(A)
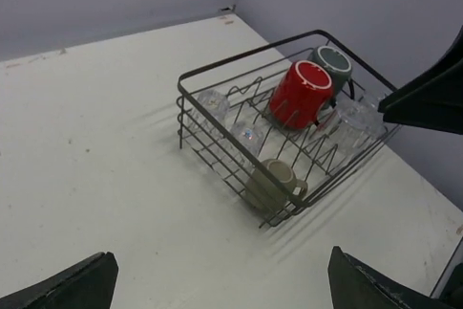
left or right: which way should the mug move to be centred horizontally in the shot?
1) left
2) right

1)

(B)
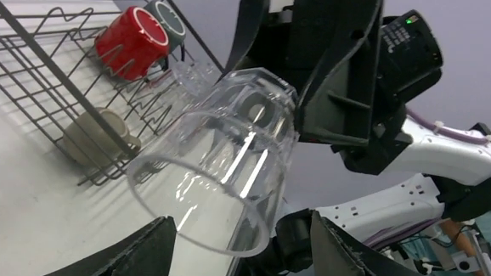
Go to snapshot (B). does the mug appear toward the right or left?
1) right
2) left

2)

